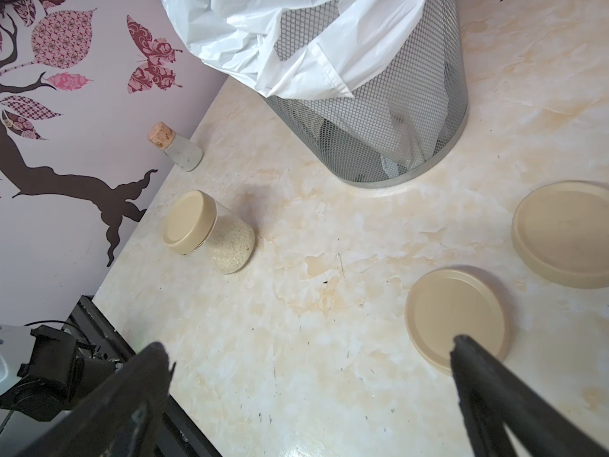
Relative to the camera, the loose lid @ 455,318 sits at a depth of 26 centimeters.
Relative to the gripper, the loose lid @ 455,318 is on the right.
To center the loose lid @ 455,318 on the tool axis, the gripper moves 13 centimeters right and 12 centimeters down.
